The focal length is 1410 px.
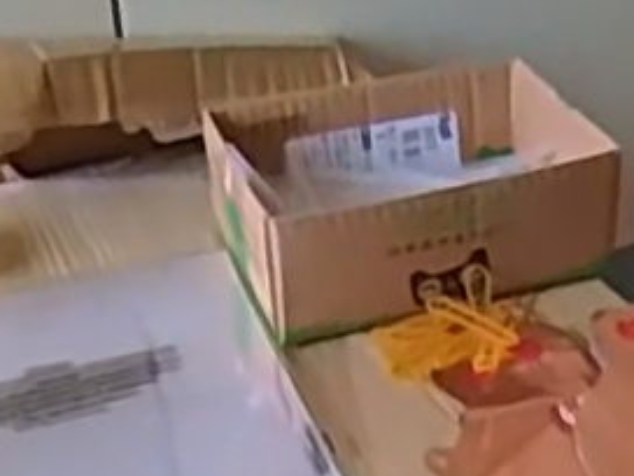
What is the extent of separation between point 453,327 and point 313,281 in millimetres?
72

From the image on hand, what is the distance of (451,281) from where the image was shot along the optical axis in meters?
0.69

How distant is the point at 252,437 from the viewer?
0.63 m

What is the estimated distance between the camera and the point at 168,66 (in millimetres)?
816

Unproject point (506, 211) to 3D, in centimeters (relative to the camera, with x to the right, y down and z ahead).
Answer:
(9.2, -1.3, 68.1)

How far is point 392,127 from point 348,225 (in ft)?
0.47

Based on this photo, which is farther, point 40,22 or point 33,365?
point 40,22

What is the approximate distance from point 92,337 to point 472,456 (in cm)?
21.6

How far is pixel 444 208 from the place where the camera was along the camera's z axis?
670 millimetres

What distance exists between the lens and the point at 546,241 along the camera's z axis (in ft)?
2.27

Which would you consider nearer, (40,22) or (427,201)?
(427,201)

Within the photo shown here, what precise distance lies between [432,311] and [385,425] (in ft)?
0.26

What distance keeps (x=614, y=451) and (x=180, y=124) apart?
13.60 inches

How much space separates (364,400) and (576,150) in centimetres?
18.5

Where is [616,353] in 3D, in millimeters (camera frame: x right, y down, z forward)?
(138, 53, 645)

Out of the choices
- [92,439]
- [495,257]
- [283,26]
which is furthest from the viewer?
[283,26]

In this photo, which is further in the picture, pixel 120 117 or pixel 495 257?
pixel 120 117

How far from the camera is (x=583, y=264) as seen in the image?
0.70 m

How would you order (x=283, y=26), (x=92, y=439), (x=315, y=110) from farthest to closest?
(x=283, y=26) → (x=315, y=110) → (x=92, y=439)

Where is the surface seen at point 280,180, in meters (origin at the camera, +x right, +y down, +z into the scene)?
(-0.019, -0.031, 0.756)

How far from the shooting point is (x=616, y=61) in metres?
1.06

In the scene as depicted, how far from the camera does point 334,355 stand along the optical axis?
26.68 inches

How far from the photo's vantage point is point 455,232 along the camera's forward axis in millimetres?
675
